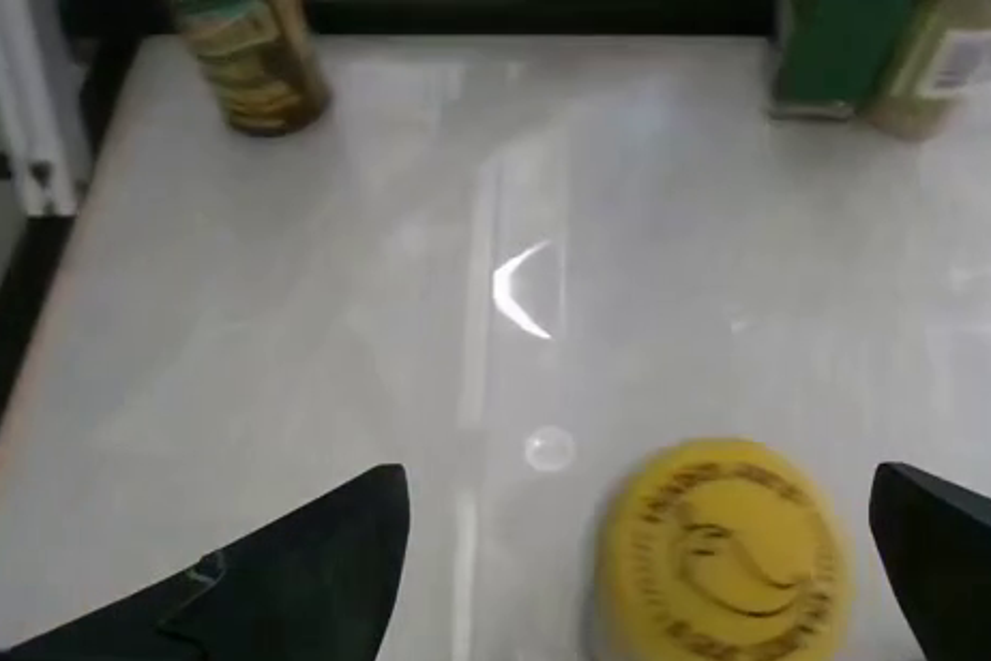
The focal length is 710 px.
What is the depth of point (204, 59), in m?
0.275
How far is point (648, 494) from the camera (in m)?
0.135
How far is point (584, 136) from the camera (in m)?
0.321
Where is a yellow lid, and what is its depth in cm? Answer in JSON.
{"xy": [726, 578], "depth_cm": 12.7}
